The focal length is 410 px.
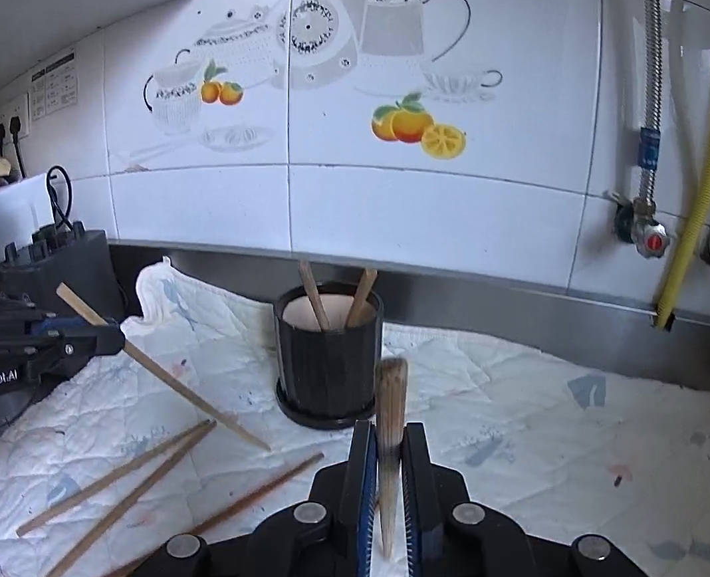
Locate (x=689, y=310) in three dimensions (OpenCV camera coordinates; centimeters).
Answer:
(39.2, 1.6, 36.0)

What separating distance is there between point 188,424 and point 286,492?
0.136 m

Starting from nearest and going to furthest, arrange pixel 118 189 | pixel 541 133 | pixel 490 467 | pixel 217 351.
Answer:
pixel 490 467, pixel 541 133, pixel 217 351, pixel 118 189

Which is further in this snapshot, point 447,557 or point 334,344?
point 334,344

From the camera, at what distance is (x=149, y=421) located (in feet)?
1.227

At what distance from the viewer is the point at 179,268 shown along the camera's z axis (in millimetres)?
534

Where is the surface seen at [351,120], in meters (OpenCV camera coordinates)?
(-0.006, -0.182, 0.416)

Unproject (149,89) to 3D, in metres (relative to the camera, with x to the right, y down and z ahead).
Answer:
(-0.289, -0.282, 0.468)

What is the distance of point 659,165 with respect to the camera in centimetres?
32.4

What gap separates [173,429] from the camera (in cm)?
36.6

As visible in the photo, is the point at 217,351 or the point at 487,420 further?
the point at 217,351

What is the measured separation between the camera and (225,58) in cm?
42.3

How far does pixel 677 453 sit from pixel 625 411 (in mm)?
78

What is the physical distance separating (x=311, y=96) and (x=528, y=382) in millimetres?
392

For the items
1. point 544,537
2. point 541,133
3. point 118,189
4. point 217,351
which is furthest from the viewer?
point 118,189

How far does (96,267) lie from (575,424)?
0.621m

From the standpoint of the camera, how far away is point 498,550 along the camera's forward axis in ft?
0.198

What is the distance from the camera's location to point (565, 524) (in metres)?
0.258

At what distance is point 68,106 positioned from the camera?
52.1 cm

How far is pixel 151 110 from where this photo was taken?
0.481 meters

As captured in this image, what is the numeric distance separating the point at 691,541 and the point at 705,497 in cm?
5.6

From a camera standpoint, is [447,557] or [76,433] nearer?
[447,557]

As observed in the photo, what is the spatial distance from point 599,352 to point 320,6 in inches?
19.58
